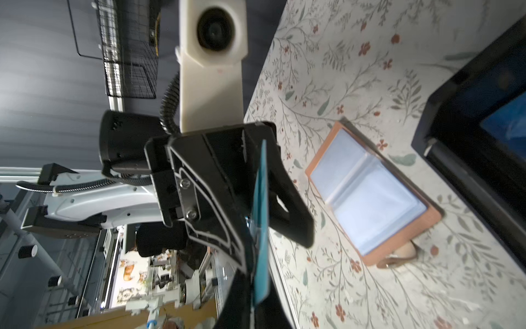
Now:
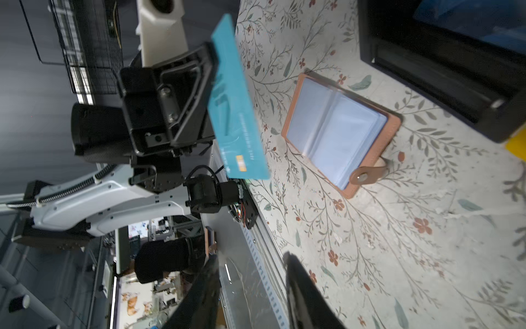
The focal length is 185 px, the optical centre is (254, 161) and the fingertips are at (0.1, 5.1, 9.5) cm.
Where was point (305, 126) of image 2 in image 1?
[333, 176]
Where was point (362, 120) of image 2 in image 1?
[398, 198]
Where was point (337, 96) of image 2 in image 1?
[373, 162]
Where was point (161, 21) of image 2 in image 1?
[213, 68]
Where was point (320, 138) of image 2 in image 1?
[348, 195]
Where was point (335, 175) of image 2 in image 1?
[357, 238]
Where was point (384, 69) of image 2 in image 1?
[434, 166]
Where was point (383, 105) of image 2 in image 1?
[424, 192]
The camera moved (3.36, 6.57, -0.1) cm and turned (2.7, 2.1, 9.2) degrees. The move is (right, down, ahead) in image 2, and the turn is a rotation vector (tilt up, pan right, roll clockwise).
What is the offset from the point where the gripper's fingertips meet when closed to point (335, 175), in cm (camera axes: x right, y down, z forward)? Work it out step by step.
Same point in image 1: (357, 238)
Lens distortion: small, but non-square pixels can throw off triangulation
Estimated depth ≈ 24.4 cm
Right of the camera = (x - centre x) · depth / focal length = (335 - 254) · 24.4 / 185 = 10.7 cm
Down from the camera = (y - centre y) · depth / focal length = (175 - 161) · 24.4 / 185 = 1.8 cm
From the fingertips = (right, down, depth) - fingertips = (10.7, 1.8, 24.4) - (0.1, 5.1, 9.5) = (10.6, -3.3, 14.9) cm
Would the fingertips close on that exact spot? no
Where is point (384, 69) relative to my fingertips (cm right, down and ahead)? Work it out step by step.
Same point in image 1: (434, 166)
Lens distortion: small
With the camera's turn undone = (434, 166) rotated by (-2.7, -2.1, -9.2) degrees = (420, 147)
Shift in y = 147 - 69 = 78 px
Pixels from centre = 147 - 161 = -14 px
Depth = (focal length · move down - pixels from centre · move ahead) / shift = (185 · 6.57 - (-14) · (-0.1)) / 78 = (1215.45 - 1.4) / 78 = 1214.05 / 78 = 15.6 cm
Right of the camera ≈ 11.0 cm
Down from the camera ≈ -7.3 cm
From the fingertips = (right, down, depth) - fingertips = (11.0, -7.3, 15.6) - (0.1, 5.1, 9.5) = (10.9, -12.4, 6.1) cm
Would the fingertips close on that exact spot? no
